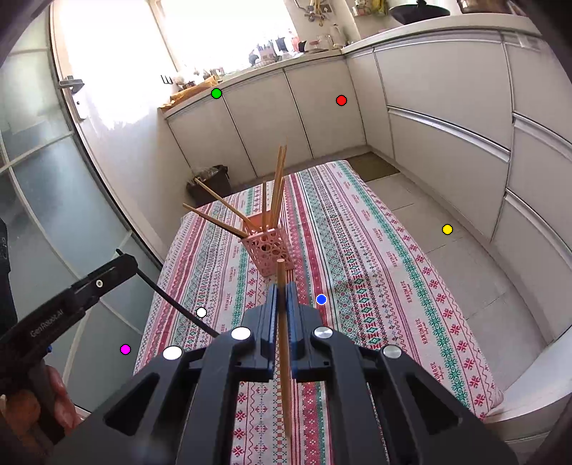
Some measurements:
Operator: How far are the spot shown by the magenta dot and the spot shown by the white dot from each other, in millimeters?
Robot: 240
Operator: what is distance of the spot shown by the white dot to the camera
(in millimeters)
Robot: 401
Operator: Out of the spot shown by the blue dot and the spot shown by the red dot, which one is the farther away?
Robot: spot shown by the red dot
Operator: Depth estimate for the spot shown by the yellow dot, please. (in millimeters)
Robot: 708
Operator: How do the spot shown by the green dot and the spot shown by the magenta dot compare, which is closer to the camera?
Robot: spot shown by the magenta dot
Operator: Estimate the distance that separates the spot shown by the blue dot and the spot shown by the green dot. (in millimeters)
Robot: 1303
